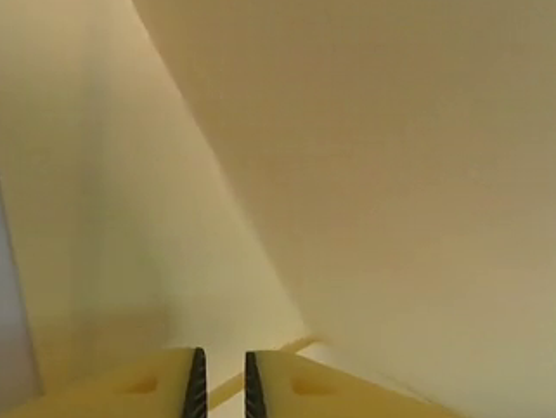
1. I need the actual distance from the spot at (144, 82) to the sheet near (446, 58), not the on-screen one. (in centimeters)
4.0 centimetres.
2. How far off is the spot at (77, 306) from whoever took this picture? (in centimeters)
9.3 centimetres.
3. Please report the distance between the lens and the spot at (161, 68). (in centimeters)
9.5 centimetres.
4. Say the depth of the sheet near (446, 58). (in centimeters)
8.3 centimetres.
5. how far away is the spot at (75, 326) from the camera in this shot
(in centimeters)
9.4 centimetres.
